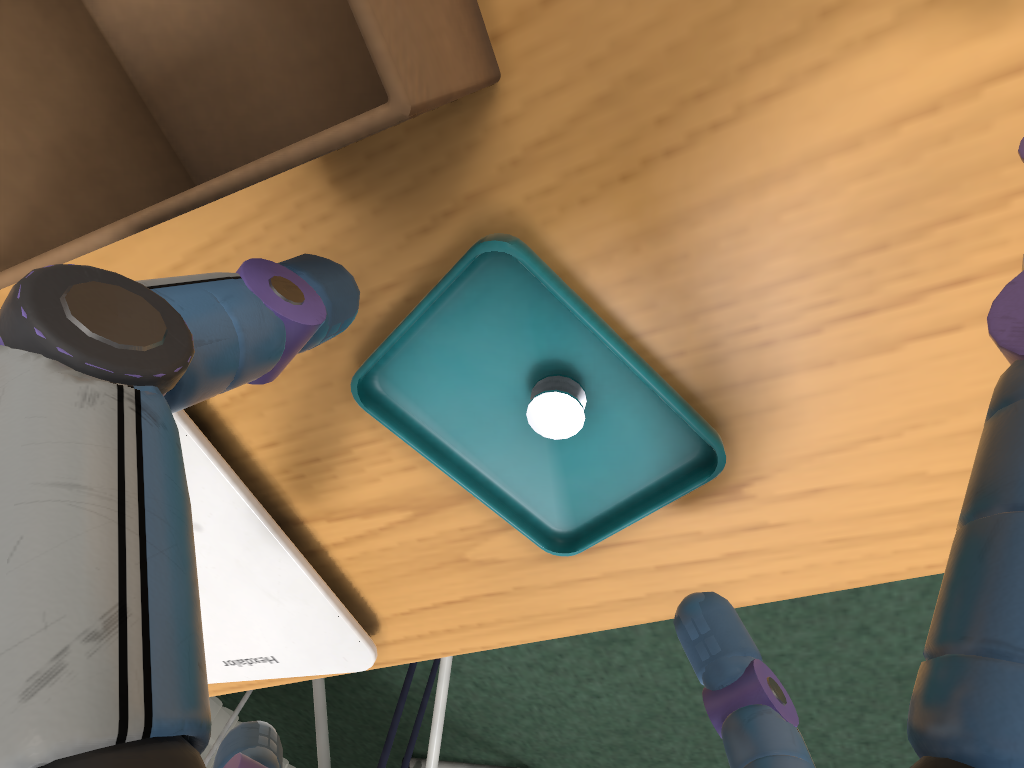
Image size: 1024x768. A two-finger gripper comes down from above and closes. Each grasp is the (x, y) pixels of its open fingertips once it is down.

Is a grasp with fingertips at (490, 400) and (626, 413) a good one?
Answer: Yes

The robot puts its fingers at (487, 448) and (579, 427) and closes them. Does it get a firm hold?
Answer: No

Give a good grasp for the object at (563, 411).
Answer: [[501, 391], [614, 410]]

